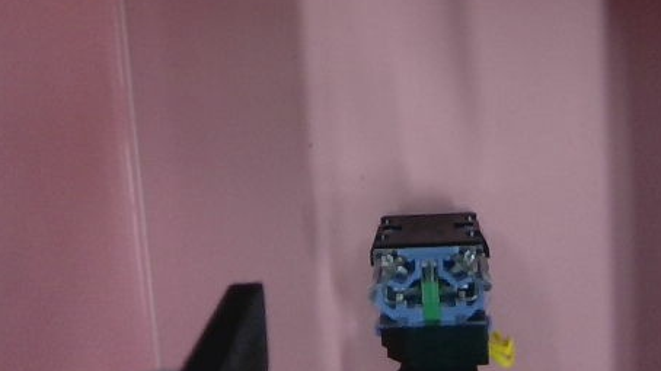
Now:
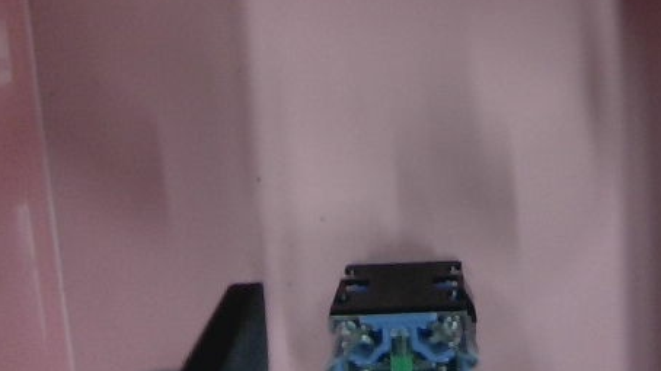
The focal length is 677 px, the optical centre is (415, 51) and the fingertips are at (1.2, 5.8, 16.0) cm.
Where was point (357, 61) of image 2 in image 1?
[391, 49]
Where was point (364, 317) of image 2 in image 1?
[400, 250]
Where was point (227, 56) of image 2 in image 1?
[285, 45]
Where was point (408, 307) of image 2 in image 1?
[435, 243]
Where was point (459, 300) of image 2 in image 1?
[476, 237]
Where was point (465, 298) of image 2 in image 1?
[480, 237]
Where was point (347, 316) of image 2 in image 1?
[386, 250]
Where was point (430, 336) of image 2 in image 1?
[453, 266]
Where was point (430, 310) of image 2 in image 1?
[453, 244]
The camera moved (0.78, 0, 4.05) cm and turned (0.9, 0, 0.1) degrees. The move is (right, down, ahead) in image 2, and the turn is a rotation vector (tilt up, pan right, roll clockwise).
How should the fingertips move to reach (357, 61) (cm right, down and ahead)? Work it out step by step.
In image 1: (391, 49)
Lens distortion: small
With the camera's turn undone = (391, 49) rotated by (-0.9, 0, -0.1) degrees = (391, 60)
Parallax in x = 391 − 357 = 34 px
Pixels from centre = 391 − 415 = -24 px
Depth = (focal length × move right − pixels from centre × move ahead) ÷ parallax = (677 × 0.78 − (-24) × 4.05) ÷ 34 = (528.06 − (-97.2)) ÷ 34 = 625.26 ÷ 34 = 18.4 cm
Right of the camera = (x − centre x) × depth ÷ focal length = (357 − 415) × 18.4 ÷ 677 = -1.6 cm
Down from the camera = (y − centre y) × depth ÷ focal length = (61 − 51) × 18.4 ÷ 677 = 0.3 cm
From the fingertips = (right, down, depth) − fingertips = (-1.6, 0.3, 18.4) − (1.2, 5.8, 16.0) = (-2.8, -5.5, 2.4) cm
Would closing now pinch that exact spot? no
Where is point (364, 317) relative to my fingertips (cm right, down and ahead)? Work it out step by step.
In image 1: (400, 250)
Lens distortion: small
With the camera's turn undone = (400, 250) rotated by (-0.9, 0, -0.1) degrees = (400, 262)
Parallax in y = 262 − 317 = -55 px
Pixels from centre = 262 − 51 = 211 px
Depth = (focal length × move down − pixels from centre × move ahead) ÷ parallax = (677 × 0 − 211 × 4.05) ÷ (-55) = (0 − 854.55) ÷ (-55) = -854.55 ÷ (-55) = 15.5 cm
Right of the camera = (x − centre x) × depth ÷ focal length = (364 − 415) × 15.5 ÷ 677 = -1.2 cm
Down from the camera = (y − centre y) × depth ÷ focal length = (317 − 51) × 15.5 ÷ 677 = 6.1 cm
From the fingertips = (right, down, depth) − fingertips = (-1.2, 6.1, 15.5) − (1.2, 5.8, 16.0) = (-2.4, 0.3, -0.5) cm
Would closing now pinch that exact spot? maybe
